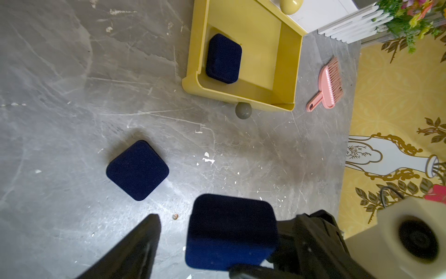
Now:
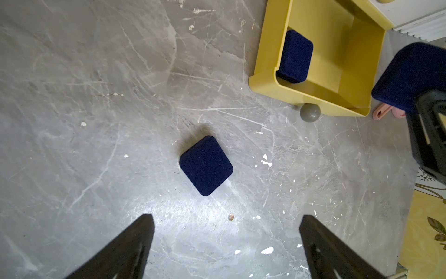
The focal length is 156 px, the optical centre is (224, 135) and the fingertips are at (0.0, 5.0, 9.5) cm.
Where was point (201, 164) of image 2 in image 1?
[130, 170]
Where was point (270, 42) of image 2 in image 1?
[195, 46]
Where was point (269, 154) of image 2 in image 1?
[210, 152]
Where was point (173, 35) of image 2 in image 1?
[87, 38]
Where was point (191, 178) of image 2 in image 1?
[120, 185]
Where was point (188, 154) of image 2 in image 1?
[115, 162]
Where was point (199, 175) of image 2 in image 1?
[130, 181]
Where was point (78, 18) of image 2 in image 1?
out of view
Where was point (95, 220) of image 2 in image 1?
[2, 247]
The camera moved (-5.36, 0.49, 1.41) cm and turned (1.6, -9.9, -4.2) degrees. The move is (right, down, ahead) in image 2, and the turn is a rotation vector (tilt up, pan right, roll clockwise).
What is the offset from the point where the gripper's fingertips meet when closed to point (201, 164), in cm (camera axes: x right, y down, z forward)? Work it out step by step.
Same point in image 1: (130, 170)
Lens distortion: small
Without the rotation = (130, 170) rotated by (-1.6, 9.9, 4.2) degrees = (161, 166)
Parallax in x = 161 − 201 = -40 px
Pixels from centre = 161 − 224 = -63 px
Depth = (focal length × move right − pixels from centre × move ahead) ÷ parallax = (156 × (-5.36) − (-63) × 1.41) ÷ (-40) = (-836.16 − (-88.83)) ÷ (-40) = -747.33 ÷ (-40) = 18.7 cm
Right of the camera ≈ -2.8 cm
Down from the camera ≈ 3.2 cm
From the fingertips = (right, down, depth) − fingertips = (-2.8, 3.2, 18.7) − (0.0, 5.0, 9.5) = (-2.8, -1.8, 9.2) cm
Would the fingertips close on that exact spot? no
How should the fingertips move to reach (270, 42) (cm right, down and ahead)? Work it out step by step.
Same point in image 1: (195, 46)
Lens distortion: small
Without the rotation = (195, 46) rotated by (-1.6, 9.9, 4.2) degrees = (229, 52)
Parallax in x = 229 − 270 = -41 px
Pixels from centre = 229 − 224 = 5 px
Depth = (focal length × move right − pixels from centre × move ahead) ÷ parallax = (156 × (-5.36) − 5 × 1.41) ÷ (-41) = (-836.16 − 7.05) ÷ (-41) = -843.21 ÷ (-41) = 20.6 cm
Right of the camera ≈ 6.1 cm
Down from the camera ≈ -11.5 cm
From the fingertips = (right, down, depth) − fingertips = (6.1, -11.5, 20.6) − (0.0, 5.0, 9.5) = (6.1, -16.5, 11.1) cm
Would the fingertips close on that exact spot? no
